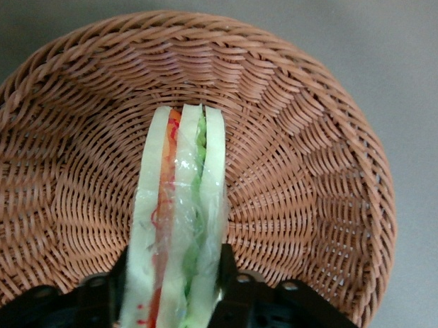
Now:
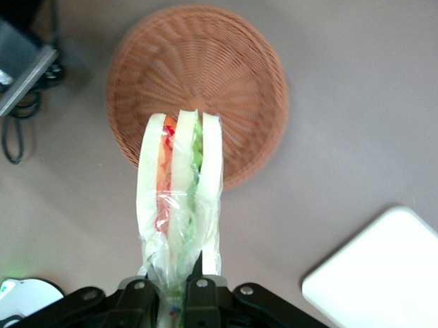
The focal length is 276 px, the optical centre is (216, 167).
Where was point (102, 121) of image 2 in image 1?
out of view
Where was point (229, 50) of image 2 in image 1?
[265, 125]
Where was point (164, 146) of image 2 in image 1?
moved
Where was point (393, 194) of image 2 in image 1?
out of view
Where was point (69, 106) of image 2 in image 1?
out of view
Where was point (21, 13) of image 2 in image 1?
out of view
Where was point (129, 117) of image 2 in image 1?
[23, 234]
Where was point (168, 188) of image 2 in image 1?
moved
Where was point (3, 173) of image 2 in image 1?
out of view
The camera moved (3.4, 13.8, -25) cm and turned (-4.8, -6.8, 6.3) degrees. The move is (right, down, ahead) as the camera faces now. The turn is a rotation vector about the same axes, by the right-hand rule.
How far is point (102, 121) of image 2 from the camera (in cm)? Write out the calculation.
Same point in image 1: out of view, so can't triangulate
Depth by eye ≈ 52.0 cm
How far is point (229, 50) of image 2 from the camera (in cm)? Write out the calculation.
Same point in image 1: (265, 125)
Lens distortion: small
With the camera's turn undone = (265, 125) rotated by (4.8, 6.8, -6.3) degrees = (294, 92)
Parallax in x = 294 − 229 = 65 px
Pixels from centre = 294 − 216 = 78 px
Depth = (focal length × move right − pixels from centre × move ahead) ÷ parallax = (276 × 3.4 − 78 × (-25)) ÷ 65 = (938.4 − (-1950)) ÷ 65 = 2888.4 ÷ 65 = 44.4 cm
